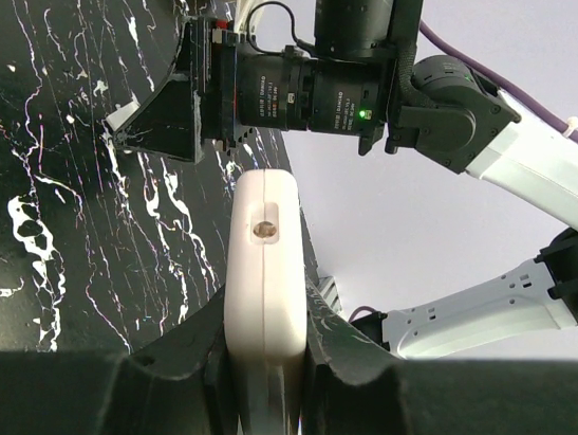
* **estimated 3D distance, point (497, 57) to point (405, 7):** 55.3 centimeters
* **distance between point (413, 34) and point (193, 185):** 26.9 centimeters
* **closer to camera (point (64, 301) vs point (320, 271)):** point (64, 301)
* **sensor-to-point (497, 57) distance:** 72.2 centimeters
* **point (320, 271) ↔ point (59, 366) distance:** 86.0 centimeters
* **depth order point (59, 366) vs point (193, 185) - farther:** point (193, 185)
